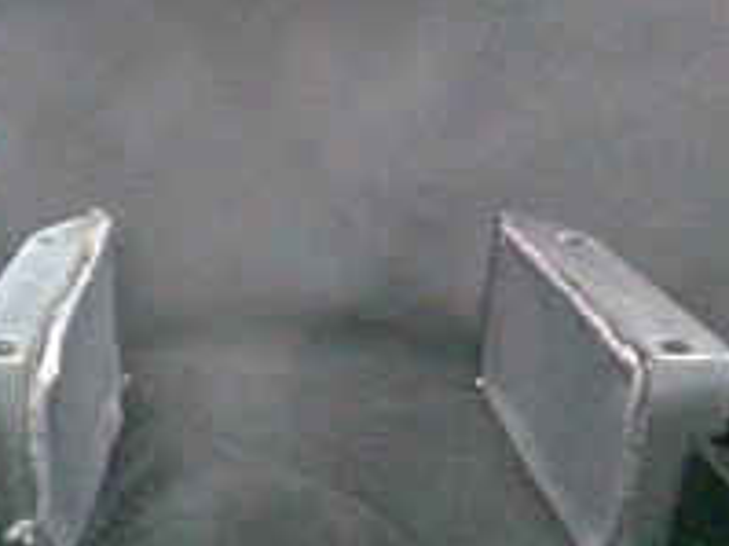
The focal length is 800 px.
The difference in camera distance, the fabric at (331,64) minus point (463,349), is 4.2 centimetres.
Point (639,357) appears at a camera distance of 7.9 centimetres.
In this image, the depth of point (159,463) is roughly 9.3 centimetres.
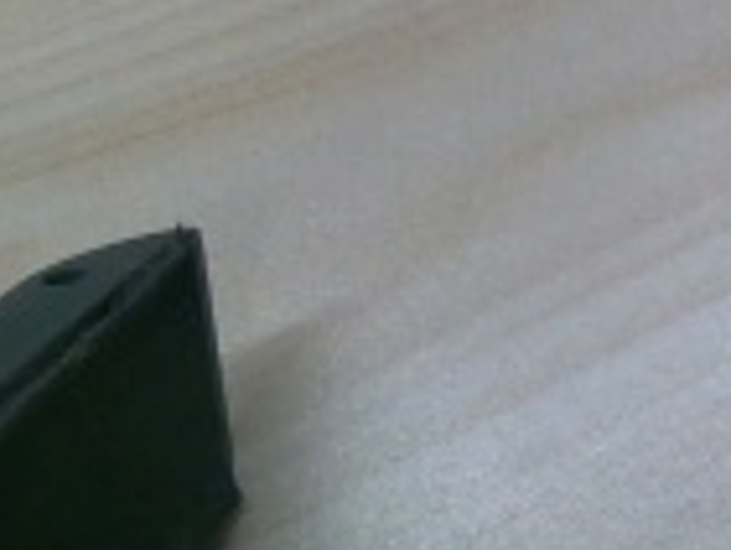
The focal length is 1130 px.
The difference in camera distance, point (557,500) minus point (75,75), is -2.9 centimetres.
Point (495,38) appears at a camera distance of 12.8 centimetres.
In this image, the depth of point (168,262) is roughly 9.1 centimetres.
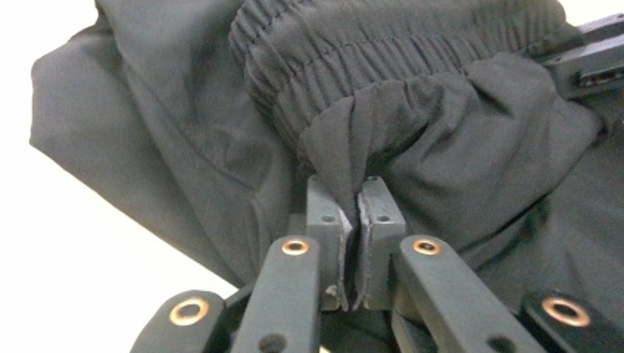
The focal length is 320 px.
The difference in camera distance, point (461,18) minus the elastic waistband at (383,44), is 2.1 centimetres.
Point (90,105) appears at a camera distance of 13.2 centimetres.
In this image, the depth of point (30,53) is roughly 17.7 centimetres.
